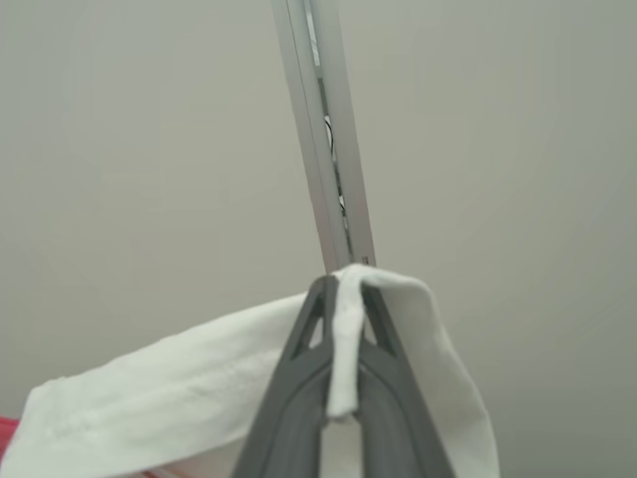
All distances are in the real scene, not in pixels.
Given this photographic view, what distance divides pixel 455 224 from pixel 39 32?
0.59m

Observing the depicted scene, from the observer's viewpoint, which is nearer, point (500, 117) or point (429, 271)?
point (500, 117)

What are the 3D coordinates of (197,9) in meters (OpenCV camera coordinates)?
(-0.146, -0.277, 0.554)

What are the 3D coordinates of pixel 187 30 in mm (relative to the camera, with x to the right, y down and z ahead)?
(-161, -255, 563)

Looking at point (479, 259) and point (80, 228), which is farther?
point (80, 228)

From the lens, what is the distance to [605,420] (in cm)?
56.5

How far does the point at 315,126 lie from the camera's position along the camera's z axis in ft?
1.84

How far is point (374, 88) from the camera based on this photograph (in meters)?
0.54

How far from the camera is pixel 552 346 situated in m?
0.56

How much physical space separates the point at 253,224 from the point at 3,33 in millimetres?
422

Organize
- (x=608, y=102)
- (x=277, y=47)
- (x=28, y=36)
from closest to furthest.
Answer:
(x=608, y=102) → (x=277, y=47) → (x=28, y=36)

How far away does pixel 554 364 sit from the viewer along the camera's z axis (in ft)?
1.85

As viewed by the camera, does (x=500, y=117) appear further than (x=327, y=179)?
No

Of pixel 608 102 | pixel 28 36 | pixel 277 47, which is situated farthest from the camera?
pixel 28 36

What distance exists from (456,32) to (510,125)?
12.0cm

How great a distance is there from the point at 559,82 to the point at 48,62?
2.098ft

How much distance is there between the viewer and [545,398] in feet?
1.90

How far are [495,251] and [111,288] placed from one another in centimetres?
54.4

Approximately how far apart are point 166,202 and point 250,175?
12.7 cm

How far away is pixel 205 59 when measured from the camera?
22.37 inches

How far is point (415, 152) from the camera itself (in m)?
0.55

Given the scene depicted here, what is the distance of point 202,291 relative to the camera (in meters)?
0.65

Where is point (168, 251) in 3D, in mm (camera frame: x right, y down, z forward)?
(-211, 17, 645)
